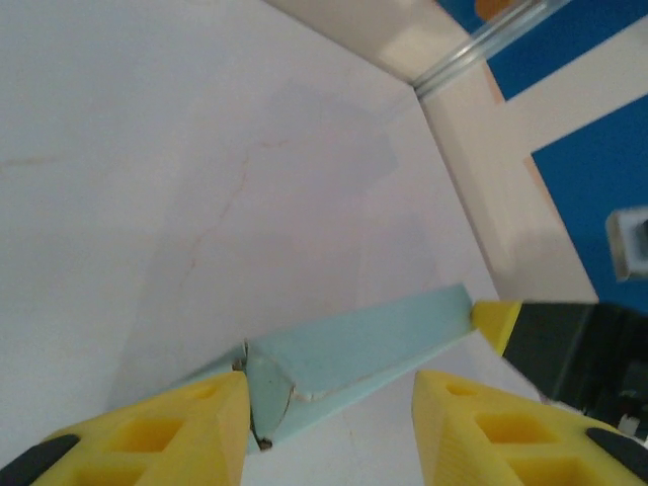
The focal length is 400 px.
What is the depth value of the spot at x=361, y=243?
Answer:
Around 45.0 cm
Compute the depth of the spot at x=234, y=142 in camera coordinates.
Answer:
Around 36.9 cm
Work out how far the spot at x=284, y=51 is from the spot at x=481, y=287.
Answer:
Around 45.8 cm
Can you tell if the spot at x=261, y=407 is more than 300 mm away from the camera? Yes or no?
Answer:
No
